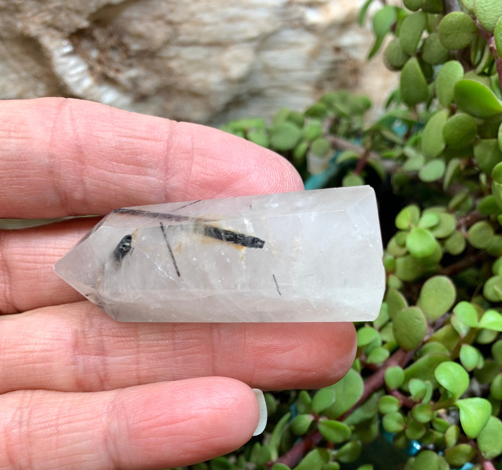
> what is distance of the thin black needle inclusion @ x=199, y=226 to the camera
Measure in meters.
0.129 m
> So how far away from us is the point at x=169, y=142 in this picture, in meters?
0.144 m
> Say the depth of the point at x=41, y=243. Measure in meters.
0.148 m
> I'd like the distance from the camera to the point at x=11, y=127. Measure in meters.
0.140 m
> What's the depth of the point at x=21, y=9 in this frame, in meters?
0.173 m
